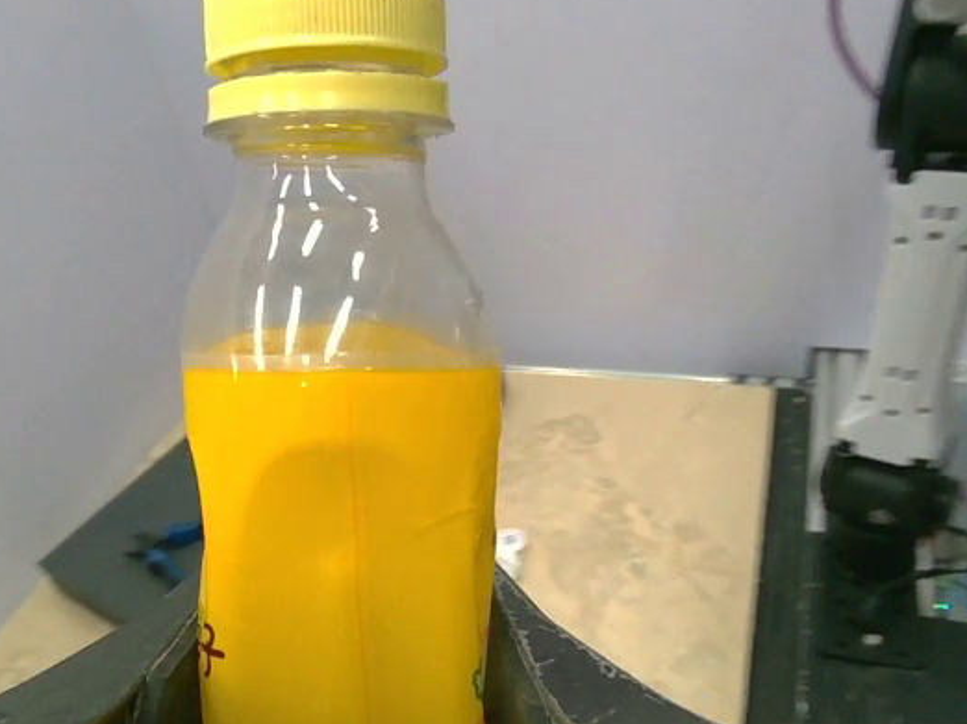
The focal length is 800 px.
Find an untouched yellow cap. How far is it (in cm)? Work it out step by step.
Pixel: (317, 28)
Edges: (208, 54), (445, 52)
Size in pixels = sqrt((445 - 208)^2 + (54 - 52)^2) = 237 px
Physical size: about 2.8 cm
Distance = focal length * physical size / size in pixels = 800 * 2.8 / 237 = 9.5 cm
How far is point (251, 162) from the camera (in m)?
0.097
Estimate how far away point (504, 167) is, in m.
0.868
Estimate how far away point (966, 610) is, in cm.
60.3
